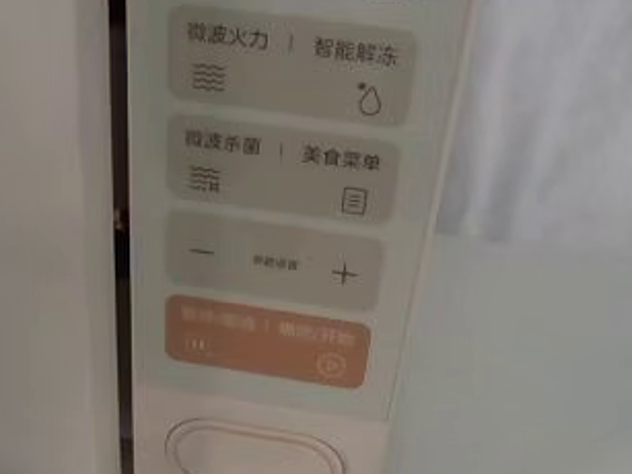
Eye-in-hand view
**Question:** what depth is the button at pixel (254, 460) at
Report lengths in centimetres.
**Answer:** Depth: 25.4 centimetres.

**Question:** Figure out whether the spot at pixel (241, 349) or the spot at pixel (268, 104) is nearer the camera.
**Answer:** the spot at pixel (268, 104)

**Question:** Where along the depth axis is the spot at pixel (573, 112), counting from the camera, in centimetres?
**Answer:** It's about 54.6 centimetres away.

**Question:** How much distance separates the camera from the spot at pixel (48, 5), in centimetres?
**Answer:** About 19.2 centimetres.

**Question:** How far back from the lens is the spot at pixel (610, 242), in centimetres?
**Answer:** Its depth is about 58.3 centimetres.

